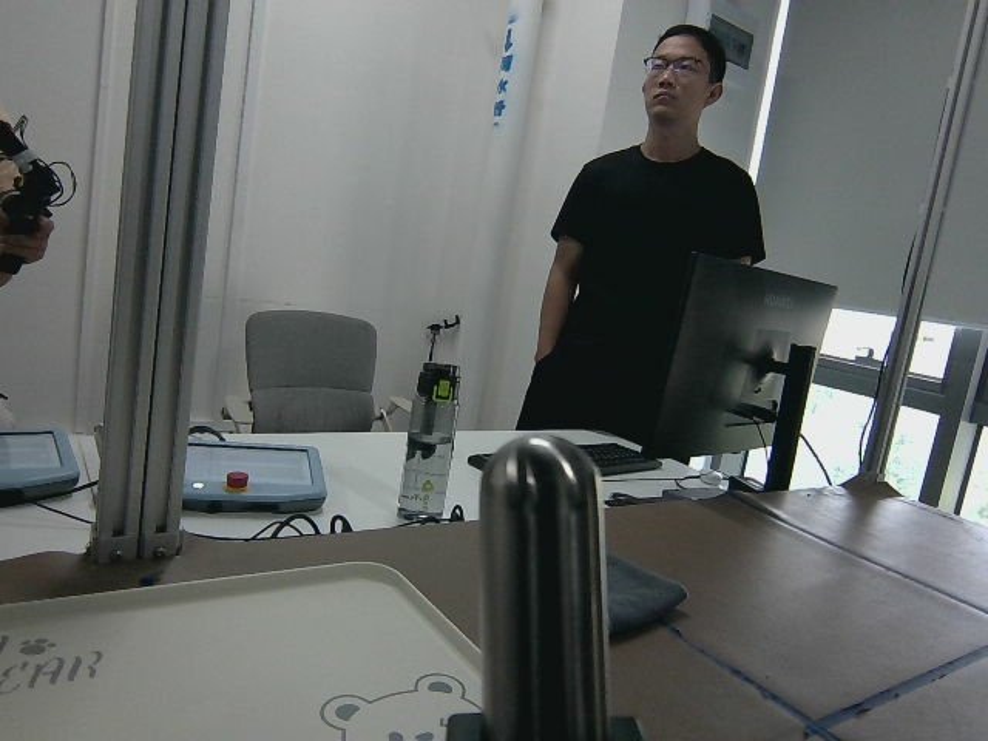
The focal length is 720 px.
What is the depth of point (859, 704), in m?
0.554
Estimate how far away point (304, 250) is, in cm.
257.3
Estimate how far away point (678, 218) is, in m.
1.725
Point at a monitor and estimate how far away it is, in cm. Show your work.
Location: (752, 323)
Edges: (717, 452), (763, 269)
Size in pixels = √((763 - 717)² + (452 - 269)²) = 189 px
Physical size ≈ 31.4 cm
Distance = focal length · physical size / size in pixels = 720 · 31.4 / 189 = 119.6 cm
